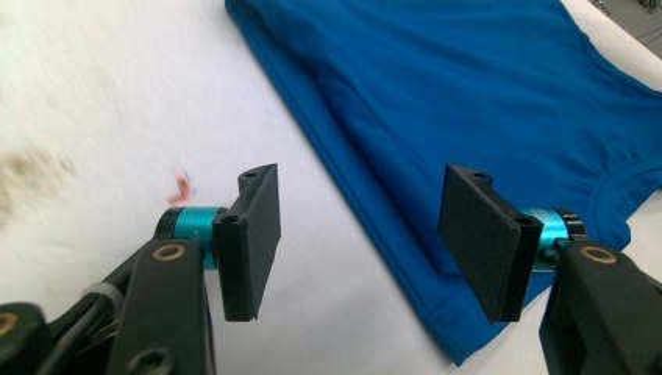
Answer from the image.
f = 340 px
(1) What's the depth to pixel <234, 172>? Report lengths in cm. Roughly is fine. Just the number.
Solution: 13
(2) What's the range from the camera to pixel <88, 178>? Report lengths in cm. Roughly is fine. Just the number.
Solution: 11
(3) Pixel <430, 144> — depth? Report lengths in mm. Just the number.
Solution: 177
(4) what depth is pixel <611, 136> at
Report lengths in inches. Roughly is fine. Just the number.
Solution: 10
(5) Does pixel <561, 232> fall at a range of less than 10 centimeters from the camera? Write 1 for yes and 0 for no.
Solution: 1
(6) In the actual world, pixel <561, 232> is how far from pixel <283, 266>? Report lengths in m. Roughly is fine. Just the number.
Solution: 0.08
